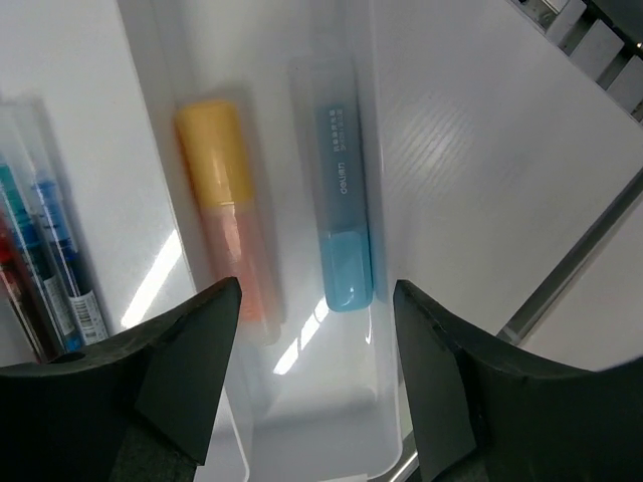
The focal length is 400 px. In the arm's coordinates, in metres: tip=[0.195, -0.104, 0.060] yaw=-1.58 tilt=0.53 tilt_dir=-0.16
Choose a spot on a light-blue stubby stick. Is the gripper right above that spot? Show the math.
Light-blue stubby stick: pixel (345, 201)
Spot straight below the gripper: (311, 243)
Offset right in the image ≈ 0.016 m
Offset up in the image ≈ 0.021 m
Image right, in the arm's axes = (cos(yaw), sin(yaw)) = (cos(-1.58), sin(-1.58)) = (-0.009, -1.000)
Image up, in the arm's axes = (-sin(yaw), cos(yaw)) = (1.000, -0.009)
Move = offset right * image right + offset up * image up = 0.016 * (-0.009, -1.000) + 0.021 * (1.000, -0.009) = (0.021, -0.016) m
Goal = tip + move = (0.195, -0.104) + (0.021, -0.016) = (0.216, -0.120) m
Distance to move = sqrt(0.021^2 + (-0.016)^2) = 0.026 m
Lined up (within 0.02 m)? 0.026 >= 0.02, so no
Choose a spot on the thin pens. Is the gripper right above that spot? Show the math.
Thin pens: pixel (48, 242)
Spot straight below the gripper: (311, 243)
Offset right in the image ≈ -0.116 m
Offset up in the image ≈ 0.008 m
Image right, in the arm's axes = (cos(yaw), sin(yaw)) = (cos(-1.58), sin(-1.58)) = (-0.009, -1.000)
Image up, in the arm's axes = (-sin(yaw), cos(yaw)) = (1.000, -0.009)
Move = offset right * image right + offset up * image up = -0.116 * (-0.009, -1.000) + 0.008 * (1.000, -0.009) = (0.009, 0.116) m
Goal = tip + move = (0.195, -0.104) + (0.009, 0.116) = (0.204, 0.012) m
Distance to move = sqrt(0.009^2 + 0.116^2) = 0.116 m
Lined up (within 0.02 m)? 0.116 >= 0.02, so no
